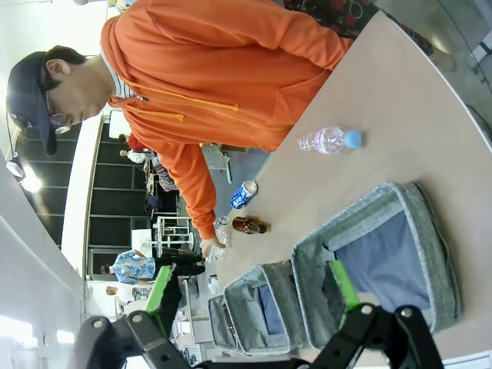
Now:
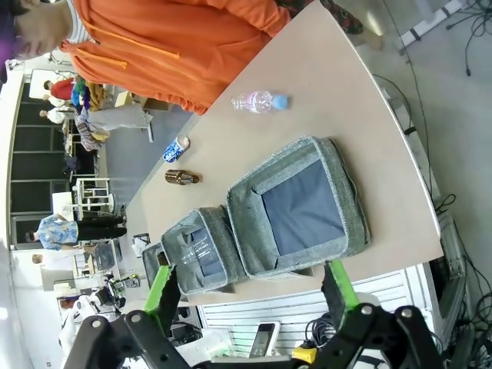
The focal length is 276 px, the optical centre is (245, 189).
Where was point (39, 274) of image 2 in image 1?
[113, 305]
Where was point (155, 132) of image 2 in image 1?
[234, 173]
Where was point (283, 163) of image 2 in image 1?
[359, 215]
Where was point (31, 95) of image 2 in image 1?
[110, 135]
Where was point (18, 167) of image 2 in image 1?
[98, 203]
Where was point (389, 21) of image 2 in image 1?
[458, 37]
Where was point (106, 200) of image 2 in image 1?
[186, 238]
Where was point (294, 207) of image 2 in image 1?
[372, 268]
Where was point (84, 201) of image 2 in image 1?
[164, 239]
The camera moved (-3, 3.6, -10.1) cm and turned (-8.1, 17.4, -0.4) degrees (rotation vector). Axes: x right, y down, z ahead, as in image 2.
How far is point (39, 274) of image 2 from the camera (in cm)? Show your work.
Match in image 1: (113, 305)
Lens distortion: too large to triangulate
Depth ≈ 477.1 cm
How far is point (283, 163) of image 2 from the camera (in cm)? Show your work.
Match in image 1: (359, 215)
Lens distortion: too large to triangulate
Depth ≈ 58.4 cm
